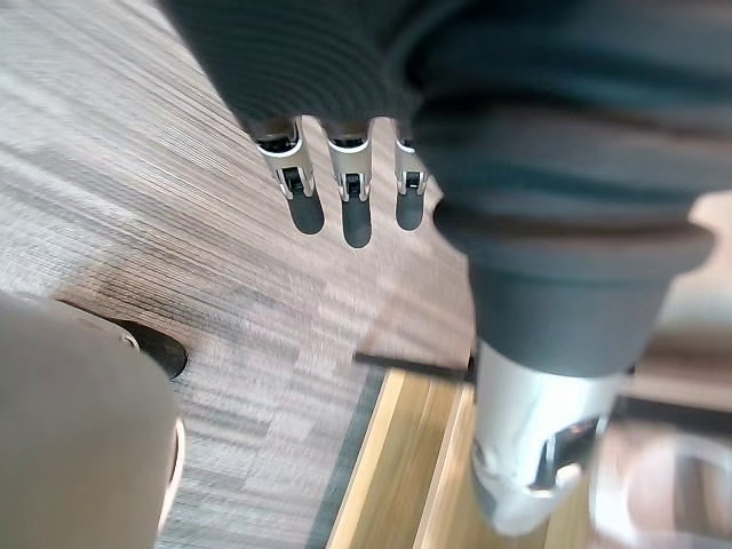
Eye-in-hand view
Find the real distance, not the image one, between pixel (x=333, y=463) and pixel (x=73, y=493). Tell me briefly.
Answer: The Euclidean distance from pixel (x=333, y=463) to pixel (x=73, y=493) measures 518 millimeters.
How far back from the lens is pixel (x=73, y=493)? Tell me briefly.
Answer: From where the picture was taken, pixel (x=73, y=493) is about 154 millimeters away.
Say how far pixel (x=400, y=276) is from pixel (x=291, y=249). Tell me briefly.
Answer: The actual distance between pixel (x=400, y=276) and pixel (x=291, y=249) is close to 238 millimeters.
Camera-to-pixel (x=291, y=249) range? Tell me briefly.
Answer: The distance between the lens and pixel (x=291, y=249) is 603 millimeters.
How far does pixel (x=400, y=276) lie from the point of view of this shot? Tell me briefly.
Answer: In this image, the depth of pixel (x=400, y=276) is roughly 724 millimeters.
